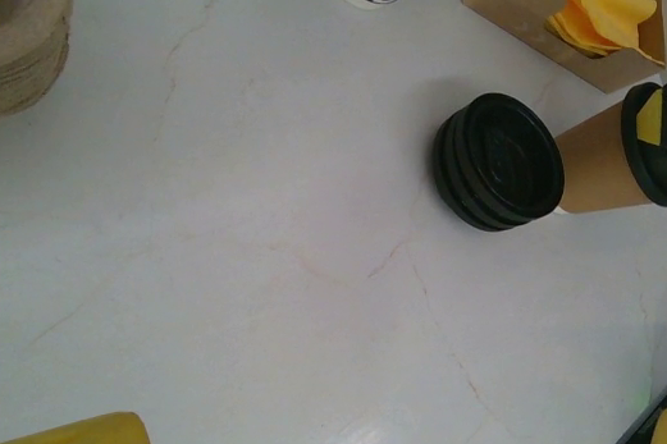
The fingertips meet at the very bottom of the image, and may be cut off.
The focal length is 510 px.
How far is it, along the gripper's heading, from the fingertips to the brown cup seen at column 613, row 170 in millimetres? A rough figure will do. Answer in JSON. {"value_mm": 263}
How far should the hand move laterally to line up with the brown cup seen at column 613, row 170 in millimetres? A rough figure will do. Answer in JSON. Positive means right. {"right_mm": 148}
